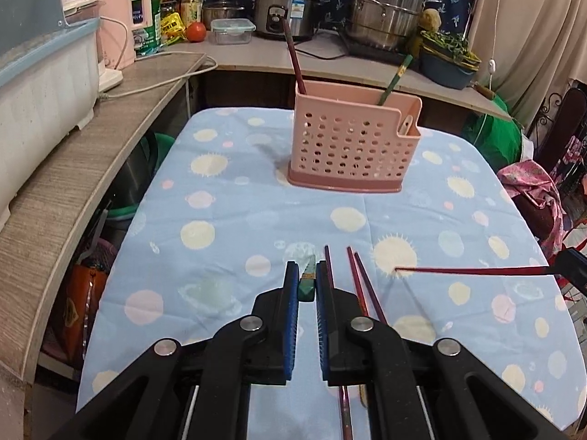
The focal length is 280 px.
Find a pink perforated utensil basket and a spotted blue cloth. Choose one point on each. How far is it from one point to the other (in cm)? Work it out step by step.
Pink perforated utensil basket: at (347, 143), depth ≈ 37.6 cm
Spotted blue cloth: at (218, 226), depth ≈ 35.3 cm
Offset across the image ≈ 20.4 cm
Depth offset = 37.6 - 35.3 = 2.3 cm
Straight-line distance = √(offset across the image² + depth offset²) = √(20.4² + 2.3²) = 20.5 cm
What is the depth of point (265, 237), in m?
0.351
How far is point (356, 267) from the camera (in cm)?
33.4
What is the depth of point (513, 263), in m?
0.358
